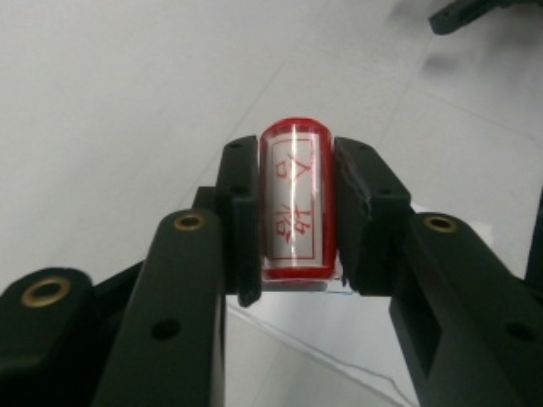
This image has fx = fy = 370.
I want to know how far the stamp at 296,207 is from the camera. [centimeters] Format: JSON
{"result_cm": 10.3}
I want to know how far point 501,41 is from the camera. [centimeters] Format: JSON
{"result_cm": 31.1}
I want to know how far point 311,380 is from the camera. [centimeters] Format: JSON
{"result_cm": 18.6}
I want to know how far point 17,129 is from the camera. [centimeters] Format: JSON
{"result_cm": 24.6}
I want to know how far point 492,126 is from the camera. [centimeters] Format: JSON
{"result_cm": 26.7}
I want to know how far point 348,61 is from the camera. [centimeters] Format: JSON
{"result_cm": 28.9}
